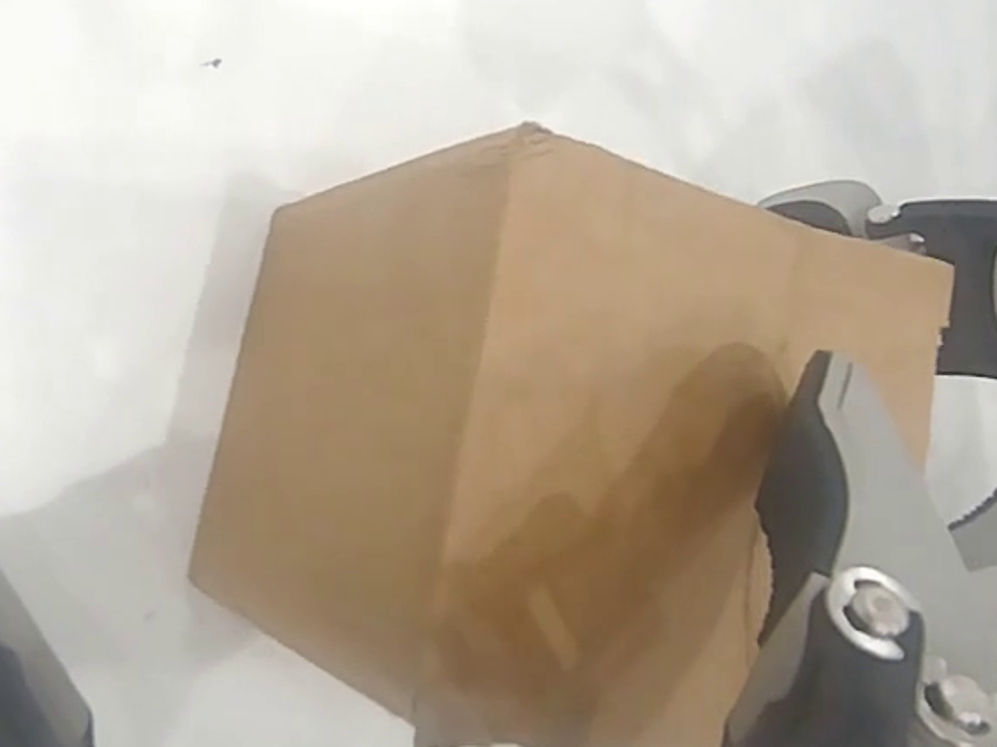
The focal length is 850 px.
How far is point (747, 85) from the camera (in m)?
0.265
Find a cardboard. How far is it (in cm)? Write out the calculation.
Position in the image: (516, 376)
Edge pixels: (460, 744), (654, 172)
Span in pixels = √((654 - 460)² + (744 - 172)²) = 604 px
Actual span ≈ 8.2 cm
Distance from the camera = focal length × actual span / span in pixels = 850 × 8.2 / 604 = 11.5 cm
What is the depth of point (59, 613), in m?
0.152
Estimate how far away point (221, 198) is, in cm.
17.1
